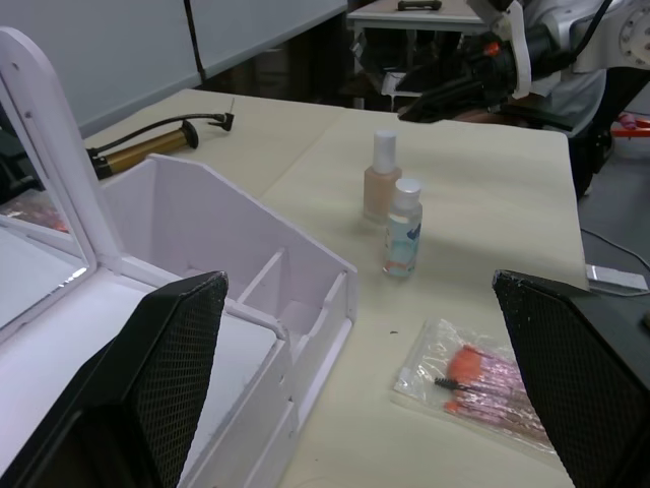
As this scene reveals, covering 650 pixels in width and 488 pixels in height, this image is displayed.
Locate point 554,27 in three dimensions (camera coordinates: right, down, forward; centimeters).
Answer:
(19.4, -18.1, 33.1)

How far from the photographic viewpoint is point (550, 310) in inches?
3.07

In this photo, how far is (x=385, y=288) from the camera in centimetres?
39.6

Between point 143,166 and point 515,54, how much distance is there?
1.057 feet

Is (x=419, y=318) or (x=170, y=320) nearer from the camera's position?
(x=170, y=320)

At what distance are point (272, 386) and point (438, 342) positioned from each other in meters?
0.18

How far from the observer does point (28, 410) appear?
179mm

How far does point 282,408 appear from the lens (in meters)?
0.24

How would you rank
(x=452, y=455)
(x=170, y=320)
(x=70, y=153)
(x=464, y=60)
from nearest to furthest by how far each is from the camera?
(x=170, y=320)
(x=70, y=153)
(x=452, y=455)
(x=464, y=60)

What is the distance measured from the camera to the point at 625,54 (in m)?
0.32

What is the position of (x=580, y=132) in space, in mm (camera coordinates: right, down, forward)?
(761, -326, 1168)

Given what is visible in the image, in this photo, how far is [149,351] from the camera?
0.06 m

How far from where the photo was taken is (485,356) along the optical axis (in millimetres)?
326

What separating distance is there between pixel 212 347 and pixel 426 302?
1.031ft

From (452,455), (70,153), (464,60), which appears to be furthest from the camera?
(464,60)

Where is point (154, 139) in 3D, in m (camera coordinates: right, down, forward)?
(-0.258, -0.157, 0.607)

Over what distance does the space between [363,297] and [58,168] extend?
26.9 centimetres

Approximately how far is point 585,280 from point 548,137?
0.36 meters

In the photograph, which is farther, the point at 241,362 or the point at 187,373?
the point at 241,362

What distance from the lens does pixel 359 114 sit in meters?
0.76

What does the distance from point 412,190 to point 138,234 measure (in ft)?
0.78

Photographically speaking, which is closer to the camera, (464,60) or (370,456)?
(370,456)

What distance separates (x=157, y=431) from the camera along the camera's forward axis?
0.06 m
